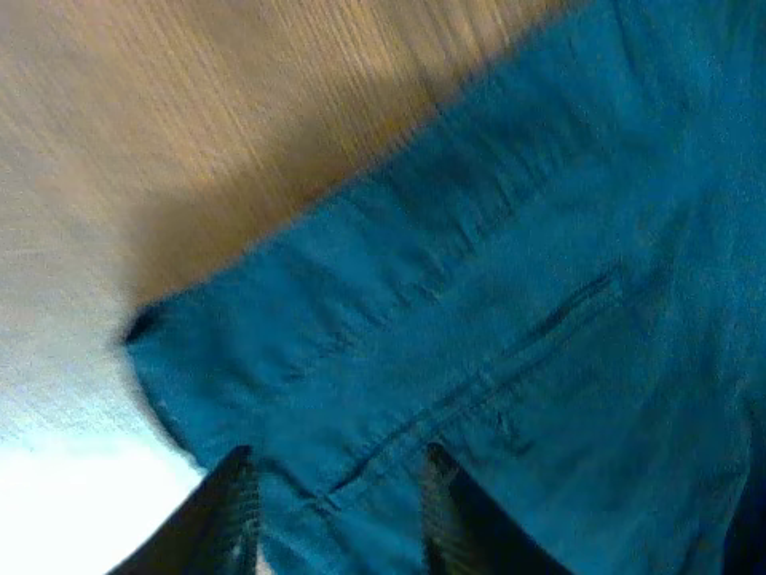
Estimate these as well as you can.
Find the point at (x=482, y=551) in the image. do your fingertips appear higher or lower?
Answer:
Higher.
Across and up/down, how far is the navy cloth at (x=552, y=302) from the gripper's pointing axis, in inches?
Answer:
3.2 inches right, then 0.8 inches down.
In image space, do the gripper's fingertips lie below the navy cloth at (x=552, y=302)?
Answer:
Yes.
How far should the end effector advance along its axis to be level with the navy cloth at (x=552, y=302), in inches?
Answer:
4.3 inches.
